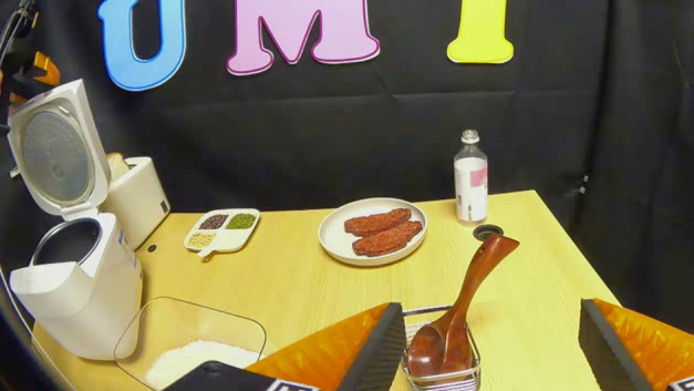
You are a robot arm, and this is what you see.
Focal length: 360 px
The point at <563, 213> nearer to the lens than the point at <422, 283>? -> no
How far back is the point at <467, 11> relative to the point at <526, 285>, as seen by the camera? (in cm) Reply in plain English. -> 20.4cm.
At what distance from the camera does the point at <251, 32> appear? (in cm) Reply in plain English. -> I'd estimate 72.6cm.
